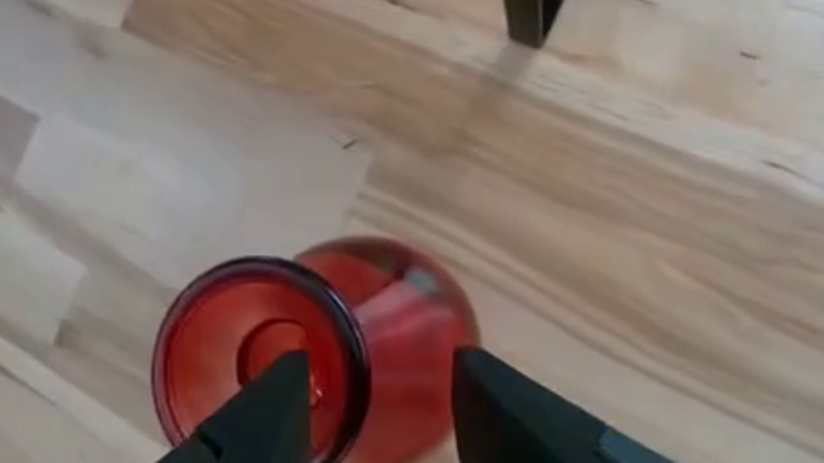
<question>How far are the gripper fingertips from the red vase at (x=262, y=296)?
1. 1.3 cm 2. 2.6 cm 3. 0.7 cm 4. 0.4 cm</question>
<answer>2</answer>
